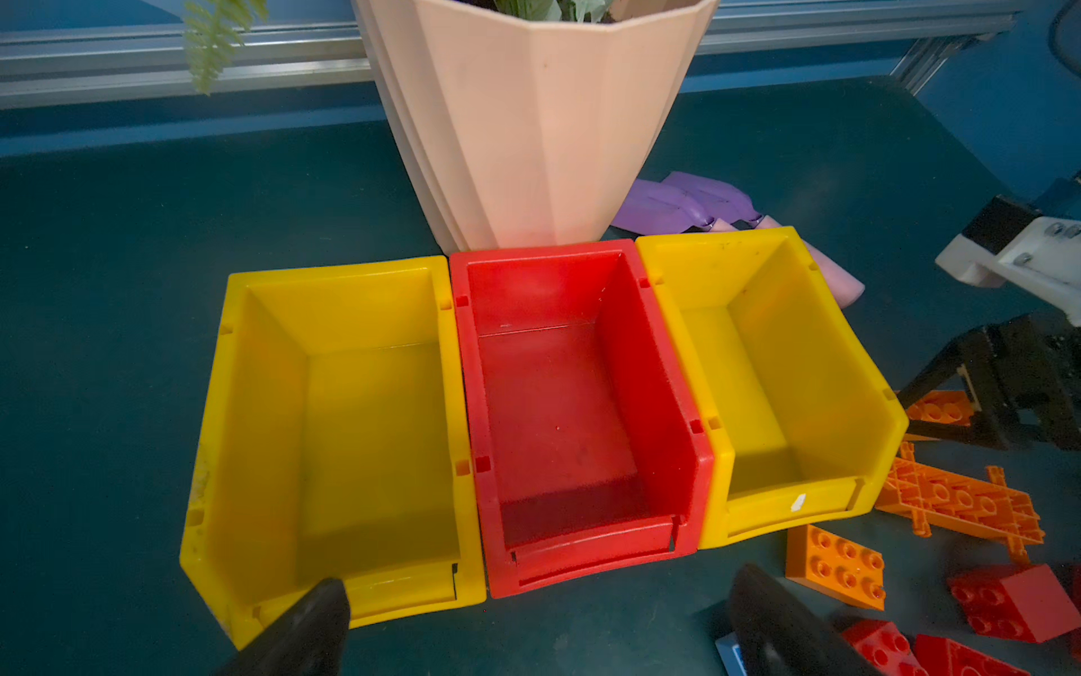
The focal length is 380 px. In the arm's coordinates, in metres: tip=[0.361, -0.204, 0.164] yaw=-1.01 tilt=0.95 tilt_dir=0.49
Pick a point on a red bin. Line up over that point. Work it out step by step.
Red bin: at (591, 447)
Where the gripper would land: (508, 580)
Offset right in the image ≈ 0.058 m
Offset up in the image ≈ 0.076 m
Image right, in the arm's axes = (cos(yaw), sin(yaw)) = (cos(-1.01), sin(-1.01)) = (0.532, -0.847)
Image up, in the arm's axes = (-sin(yaw), cos(yaw)) = (0.847, 0.532)
Move = offset right × image right + offset up × image up = 0.058 × (0.532, -0.847) + 0.076 × (0.847, 0.532) = (0.095, -0.009) m
Goal = tip + move = (0.361, -0.204) + (0.095, -0.009) = (0.456, -0.213) m
Length of the move = √(0.095² + (-0.009)²) = 0.095 m
Already lined up (within 0.02 m)? 0.095 ≥ 0.02, so no
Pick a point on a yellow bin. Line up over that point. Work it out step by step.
Yellow bin: at (332, 484)
Where the gripper would land: (508, 580)
Offset right in the image ≈ -0.110 m
Offset up in the image ≈ 0.052 m
Image right, in the arm's axes = (cos(yaw), sin(yaw)) = (cos(-1.01), sin(-1.01)) = (0.532, -0.847)
Image up, in the arm's axes = (-sin(yaw), cos(yaw)) = (0.847, 0.532)
Move = offset right × image right + offset up × image up = -0.110 × (0.532, -0.847) + 0.052 × (0.847, 0.532) = (-0.014, 0.121) m
Goal = tip + move = (0.361, -0.204) + (-0.014, 0.121) = (0.347, -0.083) m
Length of the move = √((-0.014)² + 0.121²) = 0.122 m
Already lined up (within 0.02 m)? 0.122 ≥ 0.02, so no
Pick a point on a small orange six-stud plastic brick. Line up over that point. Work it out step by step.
Small orange six-stud plastic brick: at (835, 566)
Where the gripper would land: (508, 580)
Offset right in the image ≈ 0.204 m
Offset up in the image ≈ 0.004 m
Image right, in the arm's axes = (cos(yaw), sin(yaw)) = (cos(-1.01), sin(-1.01)) = (0.532, -0.847)
Image up, in the arm's axes = (-sin(yaw), cos(yaw)) = (0.847, 0.532)
Move = offset right × image right + offset up × image up = 0.204 × (0.532, -0.847) + 0.004 × (0.847, 0.532) = (0.112, -0.171) m
Goal = tip + move = (0.361, -0.204) + (0.112, -0.171) = (0.473, -0.375) m
Length of the move = √(0.112² + (-0.171)²) = 0.204 m
Already lined up (within 0.02 m)? 0.204 ≥ 0.02, so no
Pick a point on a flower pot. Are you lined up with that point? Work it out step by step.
Flower pot: at (527, 109)
Where the gripper would land: (508, 580)
Offset right in the image ≈ -0.001 m
Offset up in the image ≈ 0.179 m
Image right, in the arm's axes = (cos(yaw), sin(yaw)) = (cos(-1.01), sin(-1.01)) = (0.532, -0.847)
Image up, in the arm's axes = (-sin(yaw), cos(yaw)) = (0.847, 0.532)
Move = offset right × image right + offset up × image up = -0.001 × (0.532, -0.847) + 0.179 × (0.847, 0.532) = (0.151, 0.096) m
Goal = tip + move = (0.361, -0.204) + (0.151, 0.096) = (0.512, -0.108) m
Length of the move = √(0.151² + 0.096²) = 0.179 m
Lined up (within 0.02 m)? 0.179 ≥ 0.02, so no
